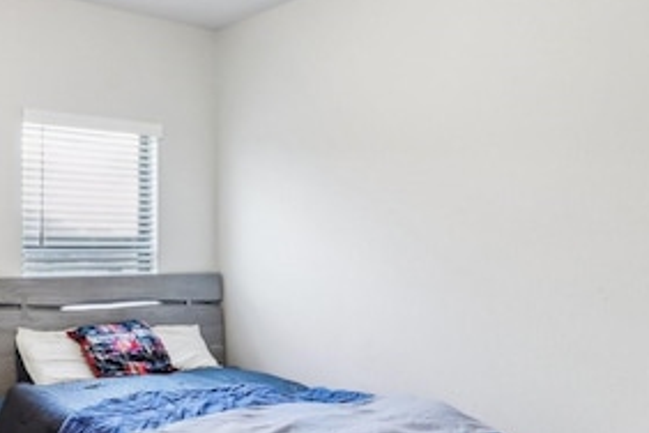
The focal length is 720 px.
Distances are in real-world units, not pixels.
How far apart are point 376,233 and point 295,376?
3.03ft

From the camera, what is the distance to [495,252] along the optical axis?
9.98 feet

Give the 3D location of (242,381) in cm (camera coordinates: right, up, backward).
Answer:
(-40, -79, -338)

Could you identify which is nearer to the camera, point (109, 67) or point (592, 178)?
point (592, 178)

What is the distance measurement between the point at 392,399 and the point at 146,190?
1.94 m

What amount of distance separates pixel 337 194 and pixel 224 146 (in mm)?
985

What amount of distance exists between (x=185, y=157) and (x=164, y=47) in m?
0.65

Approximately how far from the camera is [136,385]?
309cm

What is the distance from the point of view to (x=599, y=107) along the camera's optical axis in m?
2.78

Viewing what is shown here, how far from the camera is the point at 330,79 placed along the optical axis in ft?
12.2

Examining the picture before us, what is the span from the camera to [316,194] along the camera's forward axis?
376cm

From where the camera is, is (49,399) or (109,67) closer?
(49,399)

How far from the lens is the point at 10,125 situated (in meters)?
3.45

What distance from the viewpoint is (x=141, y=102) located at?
4007 mm

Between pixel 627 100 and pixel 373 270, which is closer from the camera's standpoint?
pixel 627 100

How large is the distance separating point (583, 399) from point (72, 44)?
9.57 feet

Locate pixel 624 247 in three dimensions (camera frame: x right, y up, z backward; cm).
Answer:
(101, -11, -270)

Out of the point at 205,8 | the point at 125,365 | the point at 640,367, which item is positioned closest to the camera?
the point at 640,367

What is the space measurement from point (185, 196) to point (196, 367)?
1.04 m

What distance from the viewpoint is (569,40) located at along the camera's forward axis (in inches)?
113

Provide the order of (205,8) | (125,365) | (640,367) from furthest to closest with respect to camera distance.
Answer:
(205,8) > (125,365) > (640,367)

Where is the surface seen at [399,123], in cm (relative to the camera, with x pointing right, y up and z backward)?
(32, 42, -342)

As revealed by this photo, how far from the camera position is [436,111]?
10.7 ft
